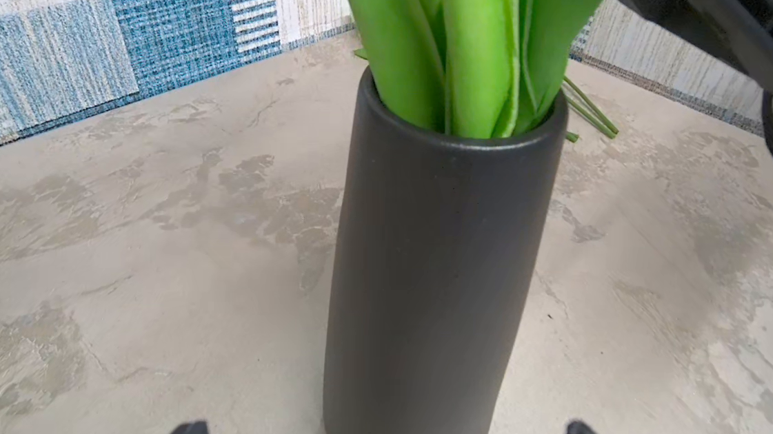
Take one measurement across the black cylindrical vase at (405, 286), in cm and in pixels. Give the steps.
Physical span: about 7.8 cm
Edges: (332, 276), (525, 304)
Span in the image = sqrt((525 - 332)^2 + (304 - 276)^2) = 195 px
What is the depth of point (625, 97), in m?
0.618
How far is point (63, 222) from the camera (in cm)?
39.7
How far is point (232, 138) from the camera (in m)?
0.500
